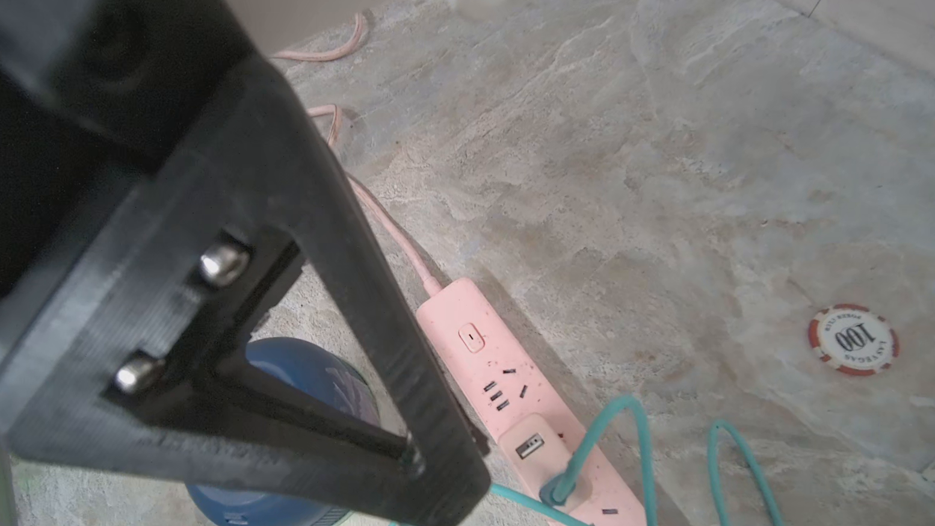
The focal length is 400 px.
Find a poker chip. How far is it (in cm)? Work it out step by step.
Location: (854, 342)
Endpoints: (837, 370), (869, 309)
Size in the image = sqrt((869 - 837)**2 + (370 - 309)**2) = 69 px
Physical size ~ 4.1 cm
Distance from the camera = focal length * physical size / size in the image = 400 * 4.1 / 69 = 23.8 cm
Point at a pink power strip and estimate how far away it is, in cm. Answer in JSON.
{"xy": [513, 397], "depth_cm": 23.9}
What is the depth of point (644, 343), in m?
0.261
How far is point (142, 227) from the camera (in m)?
0.057
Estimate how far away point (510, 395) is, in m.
0.240
